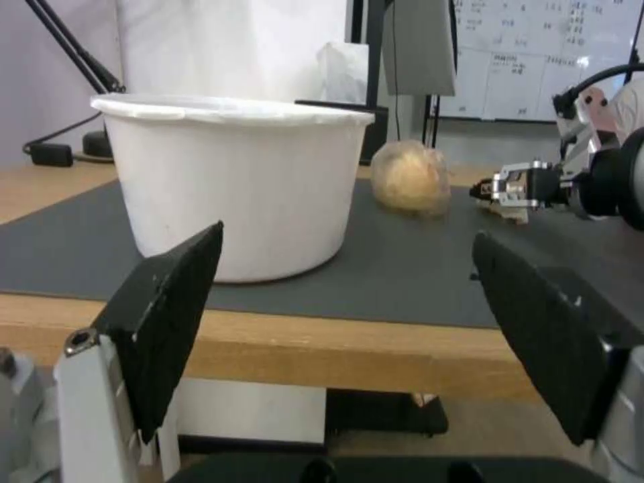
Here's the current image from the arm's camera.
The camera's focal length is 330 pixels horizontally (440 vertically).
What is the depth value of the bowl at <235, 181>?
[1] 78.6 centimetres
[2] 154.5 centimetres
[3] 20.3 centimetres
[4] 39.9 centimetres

3

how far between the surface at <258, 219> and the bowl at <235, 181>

2.4 centimetres

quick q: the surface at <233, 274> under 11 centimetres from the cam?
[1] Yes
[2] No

2

